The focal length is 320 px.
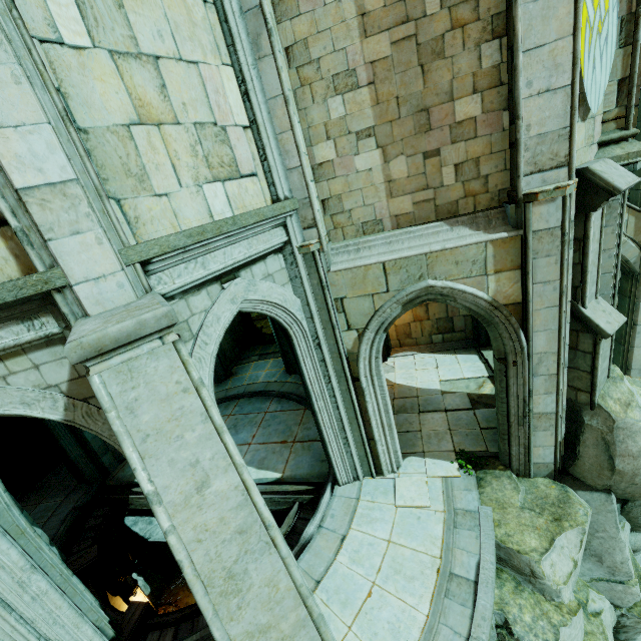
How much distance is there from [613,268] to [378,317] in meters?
4.87

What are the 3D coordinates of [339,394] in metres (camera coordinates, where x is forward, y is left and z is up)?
(7.49, -0.43, -1.72)

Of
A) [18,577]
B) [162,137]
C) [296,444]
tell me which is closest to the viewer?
[162,137]

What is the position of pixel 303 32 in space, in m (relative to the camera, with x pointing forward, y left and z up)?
(5.33, 0.27, 4.79)

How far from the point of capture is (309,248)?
614cm

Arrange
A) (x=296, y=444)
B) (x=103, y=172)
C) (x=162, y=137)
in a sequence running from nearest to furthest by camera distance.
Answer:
1. (x=103, y=172)
2. (x=162, y=137)
3. (x=296, y=444)

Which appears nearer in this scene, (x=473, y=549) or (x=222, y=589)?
(x=222, y=589)

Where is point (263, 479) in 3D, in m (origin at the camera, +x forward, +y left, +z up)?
(9.49, 1.68, -4.70)

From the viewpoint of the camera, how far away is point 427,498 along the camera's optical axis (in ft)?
24.6

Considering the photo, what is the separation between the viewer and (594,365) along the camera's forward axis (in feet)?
20.9

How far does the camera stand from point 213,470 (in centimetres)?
295

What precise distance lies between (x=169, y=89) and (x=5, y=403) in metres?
4.47

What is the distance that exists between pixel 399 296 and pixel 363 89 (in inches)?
145

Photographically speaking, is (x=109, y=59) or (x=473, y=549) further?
(x=473, y=549)

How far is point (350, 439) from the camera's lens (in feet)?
26.0

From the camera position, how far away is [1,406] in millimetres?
3855

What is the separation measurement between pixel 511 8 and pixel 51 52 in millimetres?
5883

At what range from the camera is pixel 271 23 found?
511 cm

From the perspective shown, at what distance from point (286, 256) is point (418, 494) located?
20.7ft

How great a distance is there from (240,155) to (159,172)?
5.03ft

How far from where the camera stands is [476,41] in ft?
16.3

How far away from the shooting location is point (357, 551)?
6906 millimetres

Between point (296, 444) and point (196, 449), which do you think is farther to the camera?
point (296, 444)
